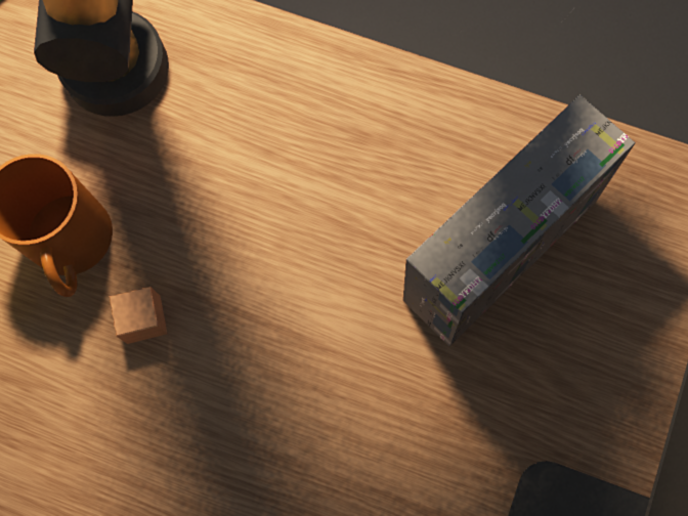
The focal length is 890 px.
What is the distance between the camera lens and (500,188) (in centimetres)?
72.9

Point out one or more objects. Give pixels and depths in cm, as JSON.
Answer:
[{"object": "box", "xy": [513, 219], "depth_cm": 72.1}, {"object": "cube", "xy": [137, 315], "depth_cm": 82.5}, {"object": "mug", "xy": [39, 209], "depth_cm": 89.3}]

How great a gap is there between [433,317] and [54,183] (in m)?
0.39

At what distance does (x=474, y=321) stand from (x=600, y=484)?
187 mm

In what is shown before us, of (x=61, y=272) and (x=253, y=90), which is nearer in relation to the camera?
(x=61, y=272)

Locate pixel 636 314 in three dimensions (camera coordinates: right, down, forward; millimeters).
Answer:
(282, 55, 842)

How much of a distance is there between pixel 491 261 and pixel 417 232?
172 mm

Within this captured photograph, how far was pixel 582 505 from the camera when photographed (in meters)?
0.79

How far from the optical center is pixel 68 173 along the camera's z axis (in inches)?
31.32

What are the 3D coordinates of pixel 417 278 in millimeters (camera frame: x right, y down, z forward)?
(61, 17, 737)

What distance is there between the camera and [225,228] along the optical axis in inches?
34.87

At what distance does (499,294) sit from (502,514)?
0.20 metres

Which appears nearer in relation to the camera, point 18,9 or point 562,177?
point 562,177

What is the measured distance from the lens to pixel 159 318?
0.84m

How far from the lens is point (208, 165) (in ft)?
2.97

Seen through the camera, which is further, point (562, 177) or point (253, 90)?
point (253, 90)

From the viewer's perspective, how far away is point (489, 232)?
71.8cm

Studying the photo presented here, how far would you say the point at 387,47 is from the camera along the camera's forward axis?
0.93 meters
